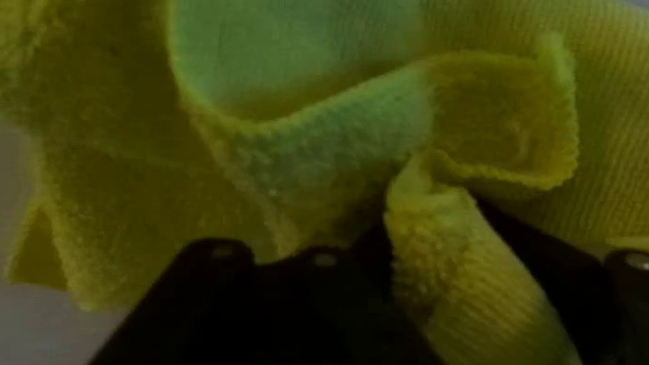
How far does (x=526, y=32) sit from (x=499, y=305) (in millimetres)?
60

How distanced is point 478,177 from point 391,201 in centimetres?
2.2

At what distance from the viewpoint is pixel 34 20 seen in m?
0.123

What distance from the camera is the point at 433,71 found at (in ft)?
0.465

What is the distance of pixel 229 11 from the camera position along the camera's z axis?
0.425 ft

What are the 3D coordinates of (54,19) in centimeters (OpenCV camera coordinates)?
(-5.0, -3.0, 12.4)

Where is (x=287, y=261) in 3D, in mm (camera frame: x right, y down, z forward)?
(-7, 14, 123)

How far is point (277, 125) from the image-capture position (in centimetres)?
13.1

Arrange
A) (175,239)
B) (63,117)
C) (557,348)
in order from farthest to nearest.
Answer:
(175,239) → (63,117) → (557,348)

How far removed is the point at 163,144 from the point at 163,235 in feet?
0.102

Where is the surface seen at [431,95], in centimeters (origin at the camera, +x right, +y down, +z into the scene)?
(2.2, -1.8, 14.3)

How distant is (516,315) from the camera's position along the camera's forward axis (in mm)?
121

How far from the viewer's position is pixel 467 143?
0.485 feet

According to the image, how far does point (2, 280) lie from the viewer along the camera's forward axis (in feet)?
0.765

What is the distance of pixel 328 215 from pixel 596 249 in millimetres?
60

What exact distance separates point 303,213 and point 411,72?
0.037 meters

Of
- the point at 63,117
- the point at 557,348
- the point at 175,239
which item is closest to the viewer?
the point at 557,348

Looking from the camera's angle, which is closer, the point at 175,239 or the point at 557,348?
the point at 557,348

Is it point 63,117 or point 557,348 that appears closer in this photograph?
point 557,348

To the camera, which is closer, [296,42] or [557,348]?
[557,348]

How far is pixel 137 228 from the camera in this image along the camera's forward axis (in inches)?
6.76

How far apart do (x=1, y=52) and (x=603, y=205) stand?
127 mm

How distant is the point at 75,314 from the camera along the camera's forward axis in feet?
0.804
